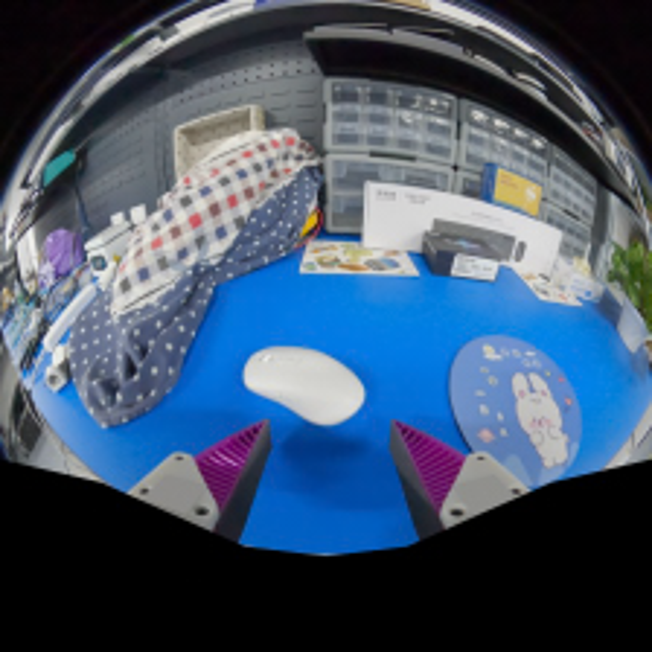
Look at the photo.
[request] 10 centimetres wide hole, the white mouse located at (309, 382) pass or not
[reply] yep
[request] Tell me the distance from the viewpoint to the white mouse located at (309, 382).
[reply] About 224 millimetres from the camera.
